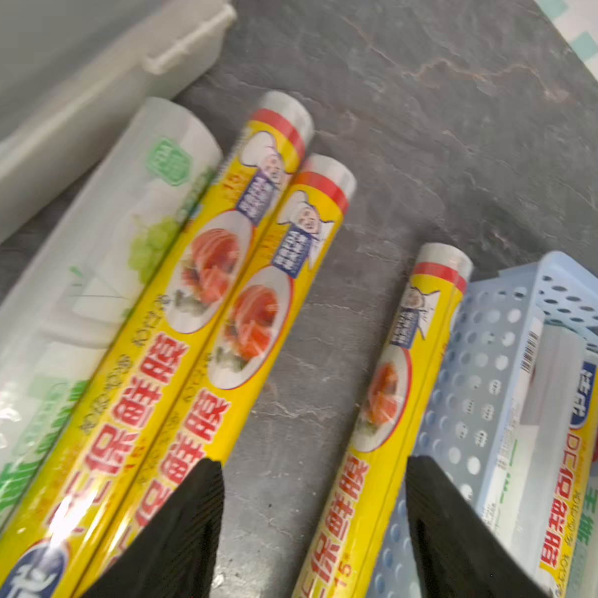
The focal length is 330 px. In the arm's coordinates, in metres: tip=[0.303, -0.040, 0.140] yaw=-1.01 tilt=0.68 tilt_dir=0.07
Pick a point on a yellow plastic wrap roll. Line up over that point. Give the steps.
Yellow plastic wrap roll: pixel (44, 551)
Going straight down, the gripper lands at: (247, 409)
Offset right in the picture: about -0.088 m
Offset up in the picture: about -0.050 m
Picture right, in the arm's axes = (cos(yaw), sin(yaw)) = (cos(-1.01), sin(-1.01)) = (0.532, -0.847)
Picture up, in the arm's axes = (-sin(yaw), cos(yaw)) = (0.847, 0.532)
Move = offset right * picture right + offset up * picture up = -0.088 * (0.532, -0.847) + (-0.050) * (0.847, 0.532) = (-0.089, 0.048) m
Target = tip + move = (0.303, -0.040) + (-0.089, 0.048) = (0.214, 0.008) m
Length of the move = sqrt((-0.089)^2 + 0.048^2) = 0.101 m
Lined up to begin with (within 0.02 m)? 0.101 >= 0.02, so no
